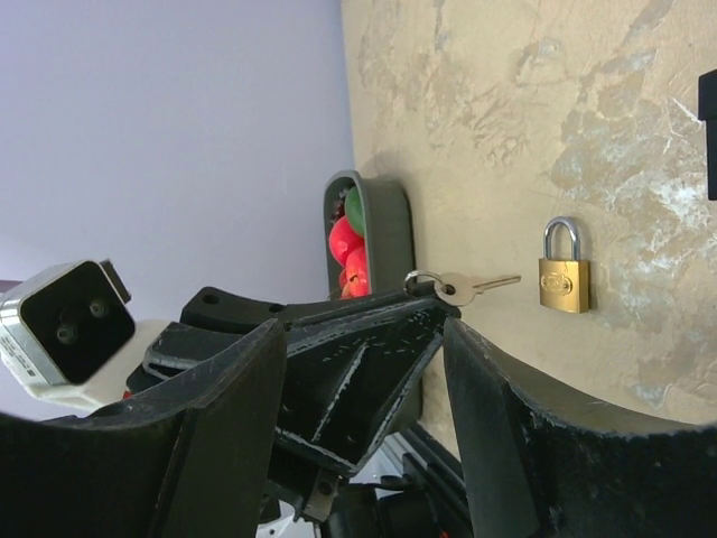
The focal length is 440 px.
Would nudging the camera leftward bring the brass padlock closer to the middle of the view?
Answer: no
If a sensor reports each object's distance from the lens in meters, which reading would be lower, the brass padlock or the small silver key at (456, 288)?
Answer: the small silver key
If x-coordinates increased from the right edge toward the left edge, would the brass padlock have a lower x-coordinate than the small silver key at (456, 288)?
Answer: yes
